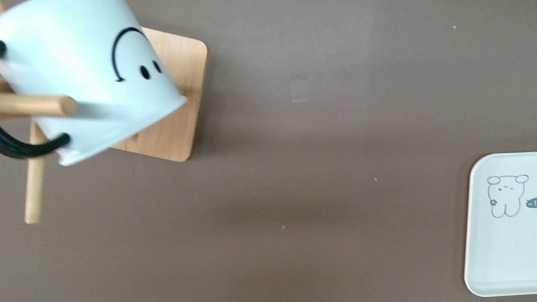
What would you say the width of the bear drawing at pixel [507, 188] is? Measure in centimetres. 4.6 centimetres
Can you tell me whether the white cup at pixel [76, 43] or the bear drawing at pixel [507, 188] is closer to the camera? the white cup
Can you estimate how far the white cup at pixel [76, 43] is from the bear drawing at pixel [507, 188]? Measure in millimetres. 540 millimetres
